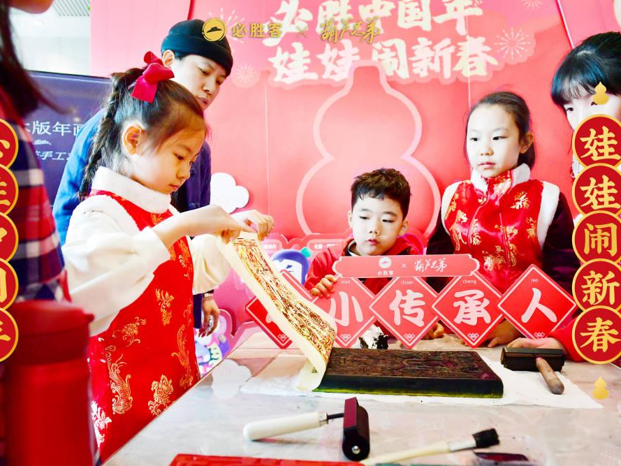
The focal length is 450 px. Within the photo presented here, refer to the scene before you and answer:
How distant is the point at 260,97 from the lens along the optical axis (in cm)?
152

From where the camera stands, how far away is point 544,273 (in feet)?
4.28

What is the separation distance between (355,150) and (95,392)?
1.04 metres

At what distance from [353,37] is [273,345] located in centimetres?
103

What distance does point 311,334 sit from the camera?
1.03 metres

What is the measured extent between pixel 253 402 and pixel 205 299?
22.9 inches

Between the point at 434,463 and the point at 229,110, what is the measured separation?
124 cm

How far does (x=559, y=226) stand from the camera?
138 cm

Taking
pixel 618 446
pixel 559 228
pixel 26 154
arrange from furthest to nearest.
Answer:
1. pixel 559 228
2. pixel 618 446
3. pixel 26 154

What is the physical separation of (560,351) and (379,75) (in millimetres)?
976

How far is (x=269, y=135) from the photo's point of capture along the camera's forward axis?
154 centimetres

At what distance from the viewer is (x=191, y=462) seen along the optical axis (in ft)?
2.00

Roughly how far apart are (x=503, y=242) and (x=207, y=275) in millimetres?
902

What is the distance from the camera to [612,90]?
1.14 metres

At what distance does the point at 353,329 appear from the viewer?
1331 mm

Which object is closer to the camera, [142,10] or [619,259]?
[619,259]

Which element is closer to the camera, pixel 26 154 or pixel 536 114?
pixel 26 154

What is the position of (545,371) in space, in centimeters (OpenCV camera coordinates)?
(50, 30, 99)

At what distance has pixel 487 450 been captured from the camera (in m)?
0.67

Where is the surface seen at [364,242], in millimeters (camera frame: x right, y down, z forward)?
(171, 29, 1448)

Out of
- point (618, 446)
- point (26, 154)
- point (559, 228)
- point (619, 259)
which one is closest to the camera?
point (26, 154)

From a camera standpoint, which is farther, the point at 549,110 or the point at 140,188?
the point at 549,110

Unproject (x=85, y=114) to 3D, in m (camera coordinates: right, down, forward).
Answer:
(-0.55, -0.29, 1.08)
